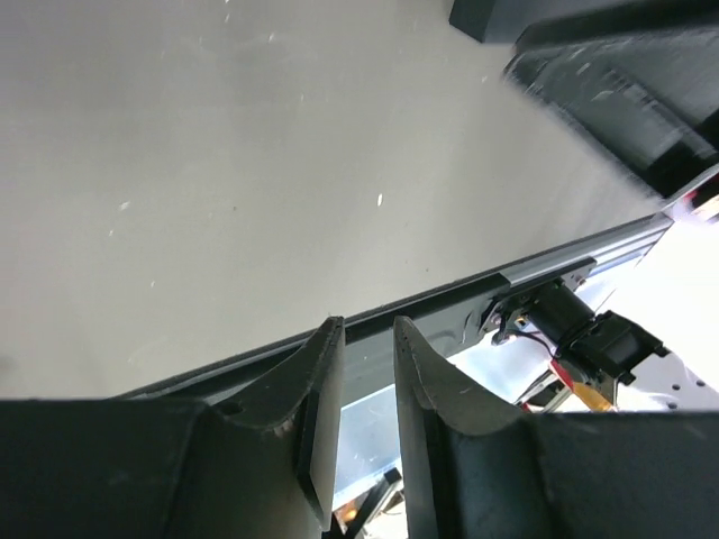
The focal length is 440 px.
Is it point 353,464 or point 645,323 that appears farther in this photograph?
point 645,323

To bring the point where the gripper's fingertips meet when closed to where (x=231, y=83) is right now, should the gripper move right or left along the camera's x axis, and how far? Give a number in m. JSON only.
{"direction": "left", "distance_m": 0.054}

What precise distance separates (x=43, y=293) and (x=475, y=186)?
26.6 centimetres

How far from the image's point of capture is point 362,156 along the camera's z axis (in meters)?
0.238

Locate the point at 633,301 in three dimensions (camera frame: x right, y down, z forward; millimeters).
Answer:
(493, 57, 800)

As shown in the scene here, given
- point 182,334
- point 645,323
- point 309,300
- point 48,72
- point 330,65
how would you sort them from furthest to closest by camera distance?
point 645,323 → point 309,300 → point 182,334 → point 330,65 → point 48,72

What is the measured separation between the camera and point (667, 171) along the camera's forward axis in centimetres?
16.5

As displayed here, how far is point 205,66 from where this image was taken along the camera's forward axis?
16.3cm

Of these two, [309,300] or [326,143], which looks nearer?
[326,143]

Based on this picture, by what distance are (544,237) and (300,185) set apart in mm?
318

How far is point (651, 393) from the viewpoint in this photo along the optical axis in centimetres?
43.1

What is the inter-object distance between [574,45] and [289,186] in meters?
0.139

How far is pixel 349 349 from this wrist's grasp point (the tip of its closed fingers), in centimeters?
25.0

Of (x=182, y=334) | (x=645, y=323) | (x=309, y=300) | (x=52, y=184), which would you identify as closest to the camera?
(x=52, y=184)

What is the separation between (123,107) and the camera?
15.7cm

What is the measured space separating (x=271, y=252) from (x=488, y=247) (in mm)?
223

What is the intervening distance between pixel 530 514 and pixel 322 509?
0.068 metres

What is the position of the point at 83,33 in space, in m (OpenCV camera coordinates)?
(-0.089, -0.075, 0.137)

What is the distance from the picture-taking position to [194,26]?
151 millimetres

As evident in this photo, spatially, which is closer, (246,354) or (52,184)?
(52,184)

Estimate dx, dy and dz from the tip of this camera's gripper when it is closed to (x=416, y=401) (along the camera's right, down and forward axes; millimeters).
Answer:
(8, 5, -69)

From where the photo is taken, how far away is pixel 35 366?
8.64 inches

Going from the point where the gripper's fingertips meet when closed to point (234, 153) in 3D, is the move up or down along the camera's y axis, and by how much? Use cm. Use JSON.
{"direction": "up", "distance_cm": 7.1}

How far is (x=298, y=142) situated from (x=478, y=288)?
0.977 ft

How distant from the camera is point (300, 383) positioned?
8.8 cm

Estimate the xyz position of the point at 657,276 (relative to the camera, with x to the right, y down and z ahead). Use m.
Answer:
(0.501, 0.011, 0.745)

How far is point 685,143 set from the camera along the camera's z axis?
160 millimetres
